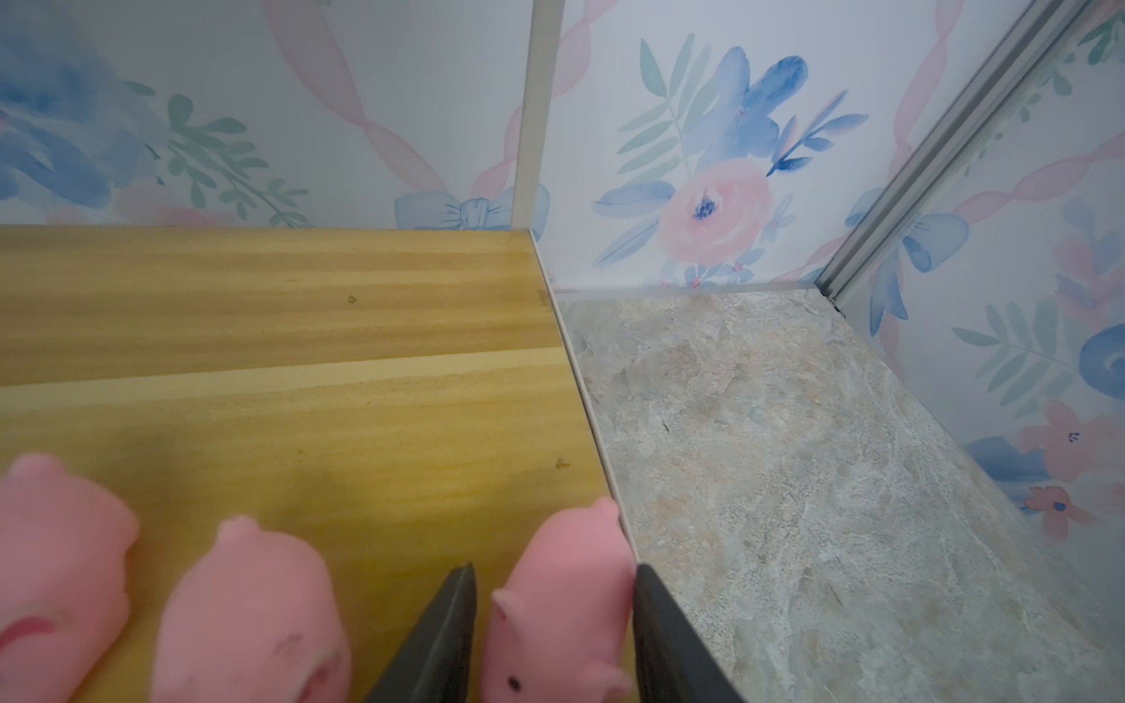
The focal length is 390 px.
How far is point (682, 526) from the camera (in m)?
0.299
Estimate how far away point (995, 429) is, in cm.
43.0
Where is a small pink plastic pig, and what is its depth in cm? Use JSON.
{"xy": [564, 599], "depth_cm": 8.1}
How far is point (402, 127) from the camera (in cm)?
30.5
